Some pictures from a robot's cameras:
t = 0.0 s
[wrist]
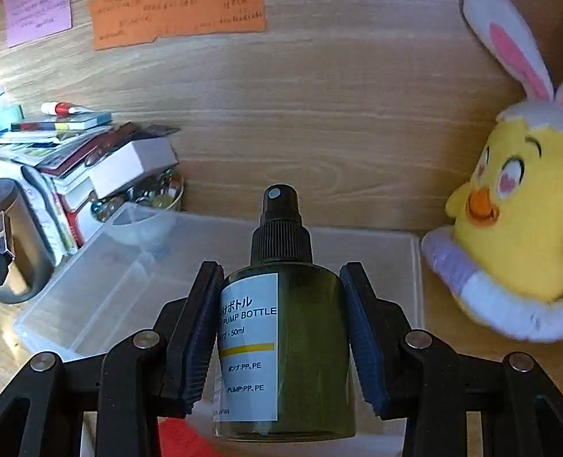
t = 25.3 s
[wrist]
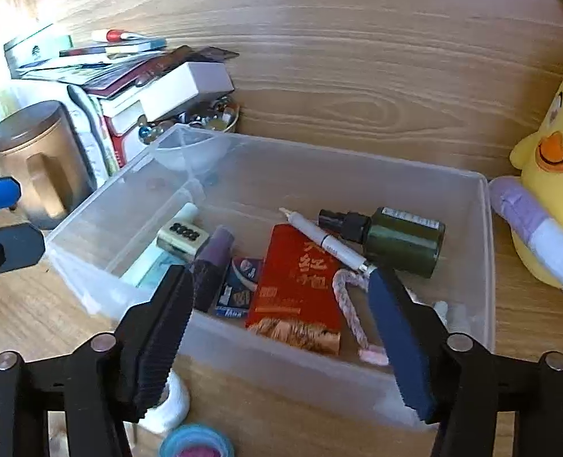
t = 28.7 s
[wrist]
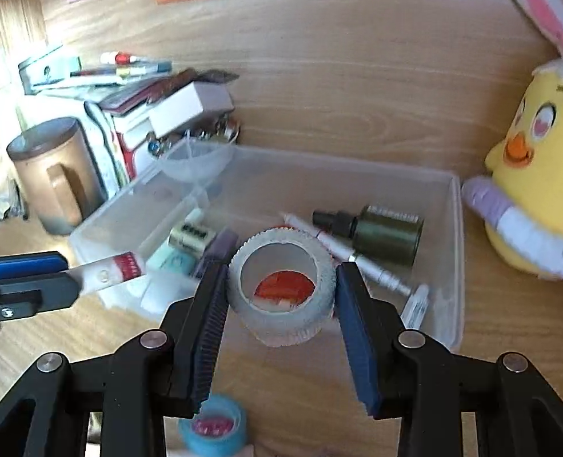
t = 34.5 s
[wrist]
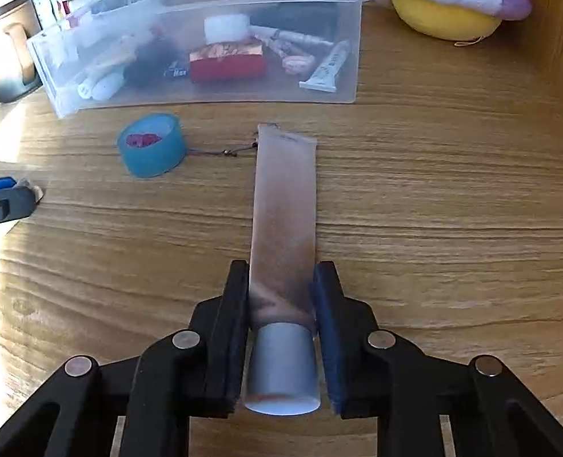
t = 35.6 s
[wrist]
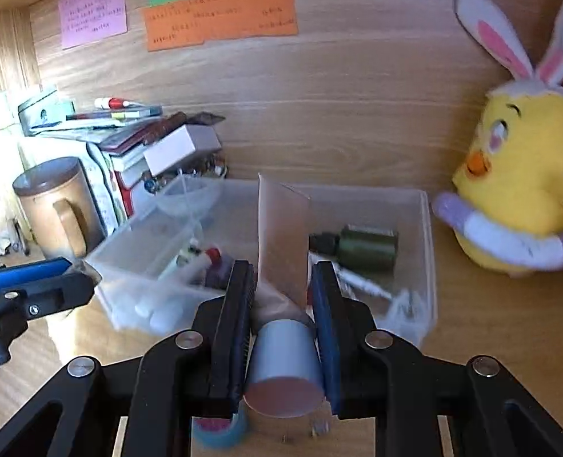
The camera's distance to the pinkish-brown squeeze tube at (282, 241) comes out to 0.139 meters.
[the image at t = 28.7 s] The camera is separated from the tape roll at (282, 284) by 0.122 meters.
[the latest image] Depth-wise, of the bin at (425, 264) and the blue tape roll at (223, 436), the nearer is the blue tape roll.
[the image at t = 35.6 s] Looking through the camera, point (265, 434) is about 0.207 meters away.
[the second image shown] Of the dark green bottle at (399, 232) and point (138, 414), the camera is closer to point (138, 414).
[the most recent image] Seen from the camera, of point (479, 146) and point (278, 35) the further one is point (278, 35).
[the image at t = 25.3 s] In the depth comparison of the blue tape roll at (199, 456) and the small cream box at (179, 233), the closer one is the blue tape roll.
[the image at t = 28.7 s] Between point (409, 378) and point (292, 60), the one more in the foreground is point (409, 378).
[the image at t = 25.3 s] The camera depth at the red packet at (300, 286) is 0.229 meters.
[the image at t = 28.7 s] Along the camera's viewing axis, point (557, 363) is 0.187 meters out.
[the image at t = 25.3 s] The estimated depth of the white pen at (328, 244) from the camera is 0.258 meters.
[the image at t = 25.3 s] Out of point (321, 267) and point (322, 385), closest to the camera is point (322, 385).
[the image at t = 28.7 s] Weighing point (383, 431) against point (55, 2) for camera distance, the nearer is point (383, 431).
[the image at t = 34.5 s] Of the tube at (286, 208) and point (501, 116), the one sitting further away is point (501, 116).
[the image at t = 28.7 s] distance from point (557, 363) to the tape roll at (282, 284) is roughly 0.228 meters
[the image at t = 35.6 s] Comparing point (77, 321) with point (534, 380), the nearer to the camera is point (534, 380).
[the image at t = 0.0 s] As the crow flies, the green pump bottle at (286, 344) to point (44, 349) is 0.186 meters.
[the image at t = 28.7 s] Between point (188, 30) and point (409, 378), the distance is 0.423 meters.
